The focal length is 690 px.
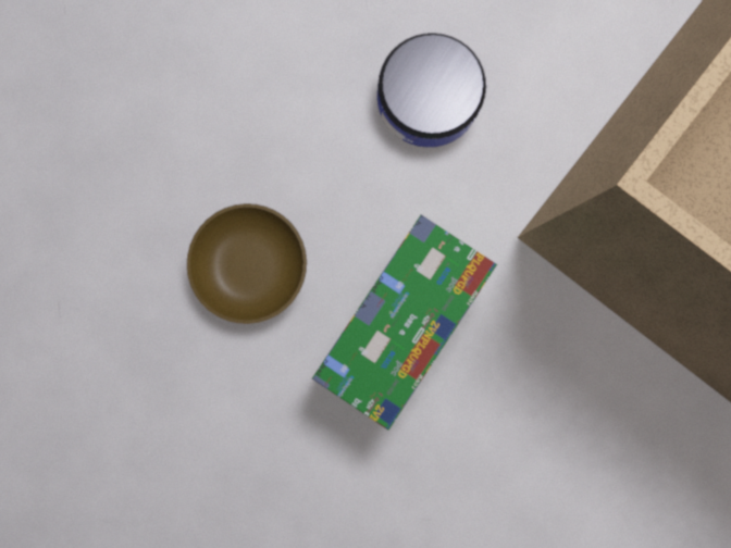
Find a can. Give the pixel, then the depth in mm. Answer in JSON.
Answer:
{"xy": [431, 89], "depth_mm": 537}

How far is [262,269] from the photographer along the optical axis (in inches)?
21.97

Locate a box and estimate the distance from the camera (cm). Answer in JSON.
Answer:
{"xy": [404, 322], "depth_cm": 48.7}

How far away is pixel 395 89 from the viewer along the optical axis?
53.7 cm

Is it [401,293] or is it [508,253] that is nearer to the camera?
[401,293]

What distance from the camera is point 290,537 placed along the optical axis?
0.548 m

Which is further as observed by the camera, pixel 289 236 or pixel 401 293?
pixel 289 236

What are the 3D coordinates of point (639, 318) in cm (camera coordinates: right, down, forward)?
(20.6, 3.3, 52.6)

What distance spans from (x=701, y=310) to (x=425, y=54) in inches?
10.79

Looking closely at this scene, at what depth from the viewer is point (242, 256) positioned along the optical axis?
55.9cm

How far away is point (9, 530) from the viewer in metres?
0.546

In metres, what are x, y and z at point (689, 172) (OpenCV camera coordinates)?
(0.263, -0.083, 0.567)

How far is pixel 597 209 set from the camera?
0.392 meters

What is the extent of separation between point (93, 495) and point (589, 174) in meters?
0.447

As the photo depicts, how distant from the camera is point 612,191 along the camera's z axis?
0.357 metres

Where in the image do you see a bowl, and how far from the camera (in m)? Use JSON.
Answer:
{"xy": [246, 263], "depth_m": 0.558}

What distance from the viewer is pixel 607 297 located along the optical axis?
1.758 feet

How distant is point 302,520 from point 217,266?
21.4cm

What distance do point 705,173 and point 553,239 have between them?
165 millimetres
